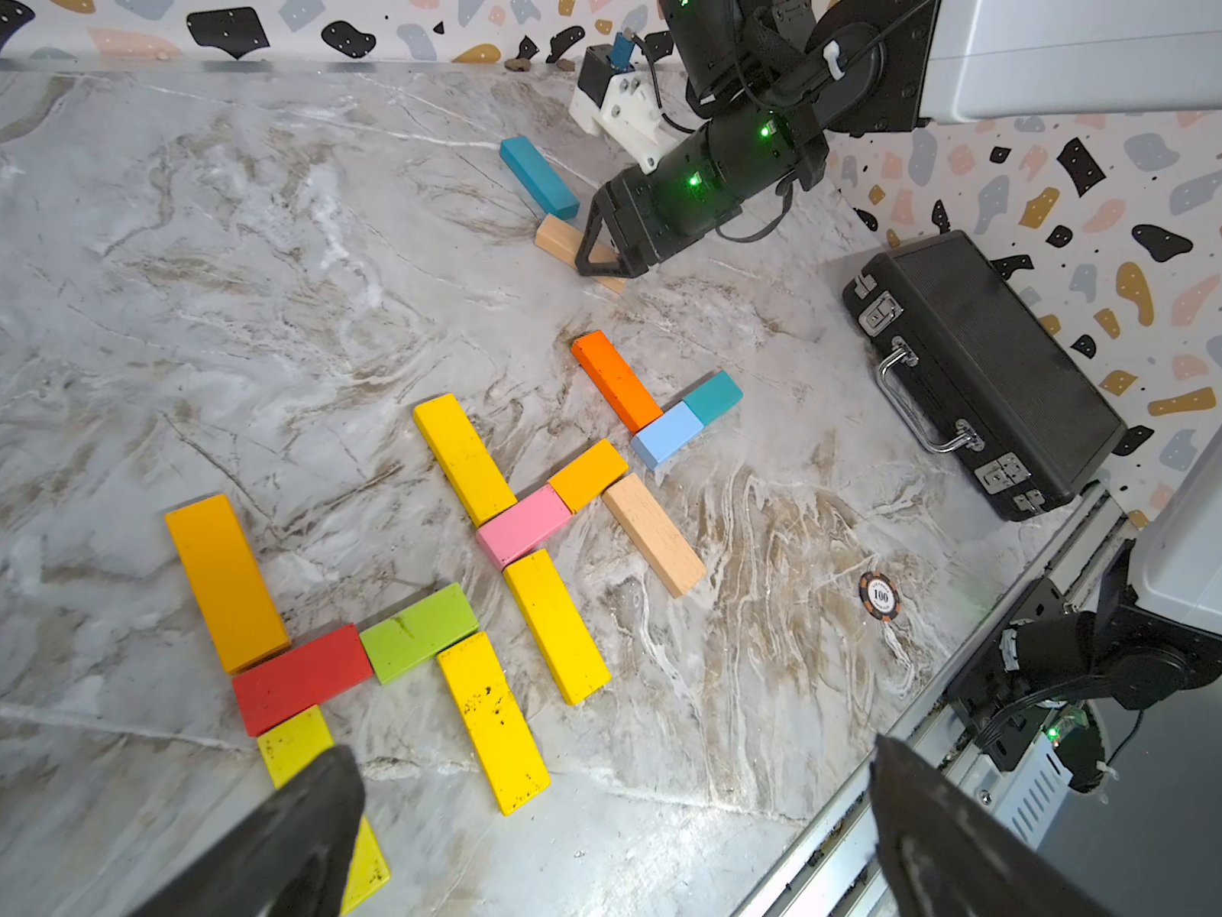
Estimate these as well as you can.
Prompt: depth check: the green block at column 418, row 631 vs the yellow block at column 295, row 742, which is farther
Tell me briefly.
Response: Looks like the green block.

Prompt: What's the grasp width for the green block at column 418, row 631? Roughly is fine. Answer in a sentence.
Response: That'd be about 3 centimeters.

Prompt: I'd like the distance from the camera to the poker chip at column 879, row 594. Roughly is fine. Answer in a sentence.
Response: The camera is 44 centimeters from the poker chip at column 879, row 594.

